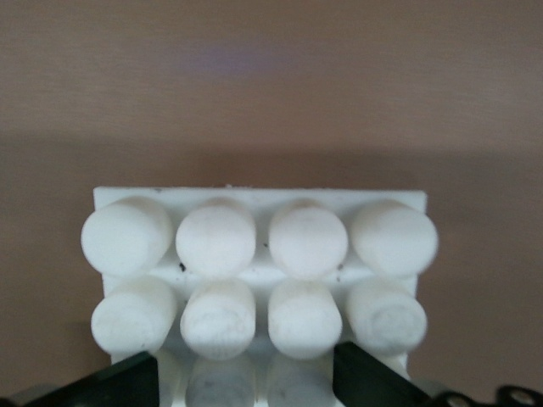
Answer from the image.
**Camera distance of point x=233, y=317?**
~10.5 cm

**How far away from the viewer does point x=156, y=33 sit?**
~11.8 cm

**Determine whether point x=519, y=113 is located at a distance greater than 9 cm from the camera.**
Yes

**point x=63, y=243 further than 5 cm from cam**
Yes

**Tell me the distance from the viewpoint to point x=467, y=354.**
~15.0 cm

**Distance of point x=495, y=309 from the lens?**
~14.6 cm

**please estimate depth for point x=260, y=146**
~12.8 cm

